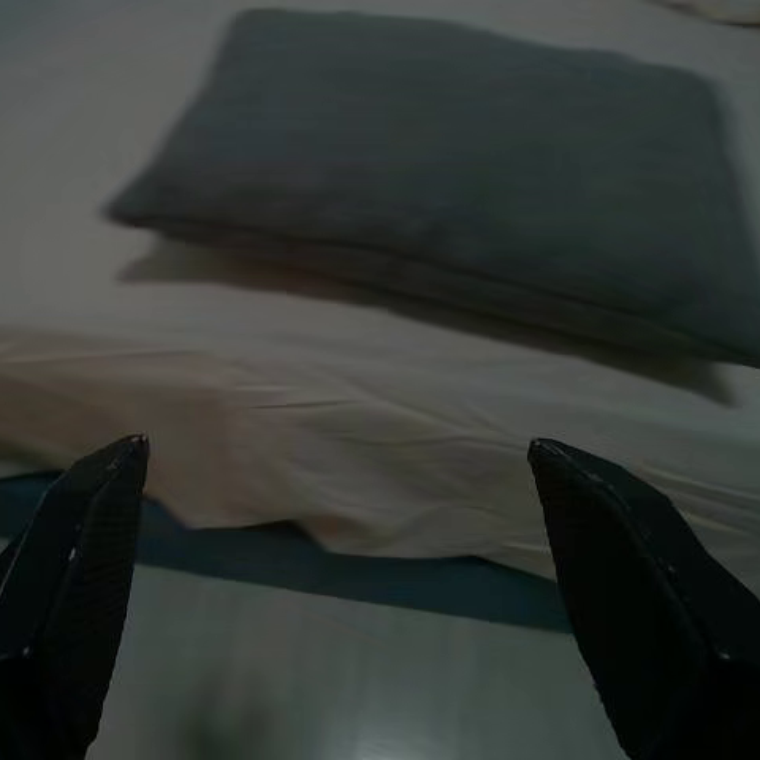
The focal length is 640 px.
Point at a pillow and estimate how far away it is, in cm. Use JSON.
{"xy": [464, 167], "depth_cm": 40.4}
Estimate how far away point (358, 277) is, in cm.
42.2
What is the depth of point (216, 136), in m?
0.423
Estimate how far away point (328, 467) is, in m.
0.466
